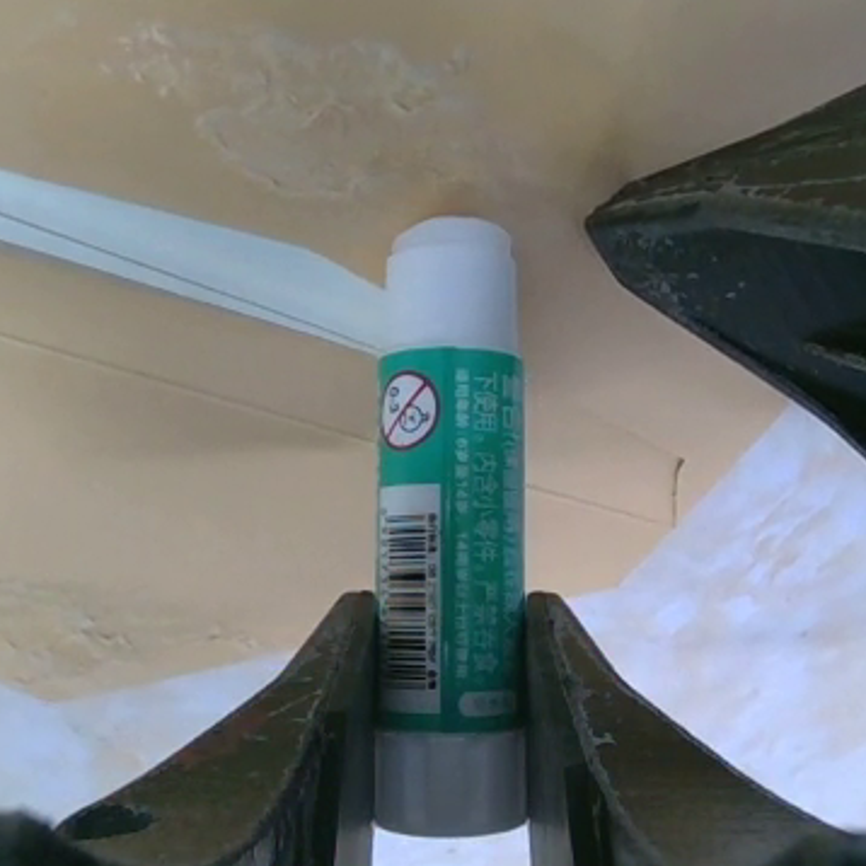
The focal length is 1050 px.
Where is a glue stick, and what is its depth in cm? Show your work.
Pixel: (451, 451)
Edges: (451, 218), (451, 835)
Span in pixels = 835 − 218 = 617 px
True span ≈ 7.7 cm
Distance = focal length × true span / span in pixels = 1050 × 7.7 / 617 = 13.1 cm
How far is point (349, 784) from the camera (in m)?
0.080
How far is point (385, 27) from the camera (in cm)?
12.4
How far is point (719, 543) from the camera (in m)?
0.236
